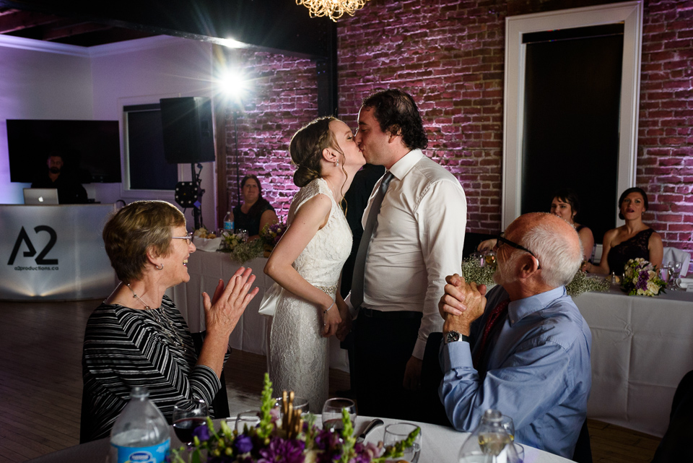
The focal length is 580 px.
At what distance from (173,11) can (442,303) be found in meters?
4.54

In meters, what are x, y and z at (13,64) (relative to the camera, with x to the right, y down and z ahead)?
(-5.08, -2.54, 8.91)

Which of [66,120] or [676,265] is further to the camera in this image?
[66,120]

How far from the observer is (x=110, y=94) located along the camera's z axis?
9.55 meters

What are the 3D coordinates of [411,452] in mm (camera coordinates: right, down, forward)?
(131, 442, 1170)

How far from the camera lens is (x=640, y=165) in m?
5.25

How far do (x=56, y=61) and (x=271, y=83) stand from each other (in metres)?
4.20

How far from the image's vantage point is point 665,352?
328 centimetres

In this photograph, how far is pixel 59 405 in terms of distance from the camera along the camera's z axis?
387cm

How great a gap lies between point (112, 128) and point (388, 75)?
493cm

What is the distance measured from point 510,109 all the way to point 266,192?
10.9ft

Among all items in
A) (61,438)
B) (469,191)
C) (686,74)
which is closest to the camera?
(61,438)

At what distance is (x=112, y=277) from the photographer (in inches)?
285

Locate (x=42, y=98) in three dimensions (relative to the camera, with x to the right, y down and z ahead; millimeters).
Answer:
(-4818, -2103, 9250)

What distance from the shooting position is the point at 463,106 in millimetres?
6047

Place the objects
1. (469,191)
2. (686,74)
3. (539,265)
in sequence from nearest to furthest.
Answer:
(539,265), (686,74), (469,191)

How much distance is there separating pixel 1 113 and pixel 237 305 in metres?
8.81

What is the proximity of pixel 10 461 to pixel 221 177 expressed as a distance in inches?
212

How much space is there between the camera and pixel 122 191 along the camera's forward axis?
9.65m

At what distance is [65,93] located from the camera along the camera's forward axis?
9500 millimetres

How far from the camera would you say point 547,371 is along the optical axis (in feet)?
5.00

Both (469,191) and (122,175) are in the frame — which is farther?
(122,175)

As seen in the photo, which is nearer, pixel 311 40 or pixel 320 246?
pixel 320 246
